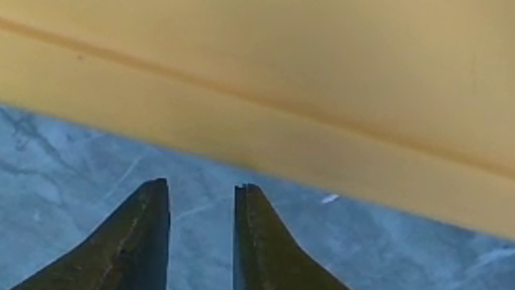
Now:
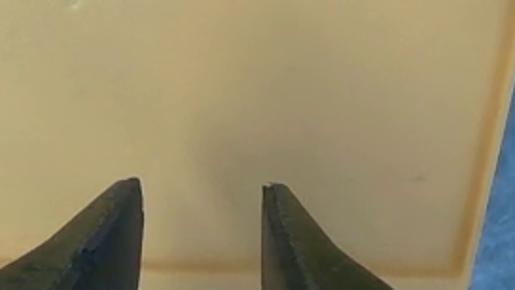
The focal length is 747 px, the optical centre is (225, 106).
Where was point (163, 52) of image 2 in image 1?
out of view
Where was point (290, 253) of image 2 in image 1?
on the gripper
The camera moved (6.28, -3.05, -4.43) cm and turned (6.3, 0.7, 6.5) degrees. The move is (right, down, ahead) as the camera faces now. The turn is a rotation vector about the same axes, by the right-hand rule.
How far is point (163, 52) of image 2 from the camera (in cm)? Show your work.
In image 1: out of view, so can't triangulate
Estimated depth ~ 17.8 cm
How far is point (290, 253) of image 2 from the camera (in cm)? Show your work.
In image 1: it moves with the camera, so can't triangulate
Estimated depth ~ 10.4 cm
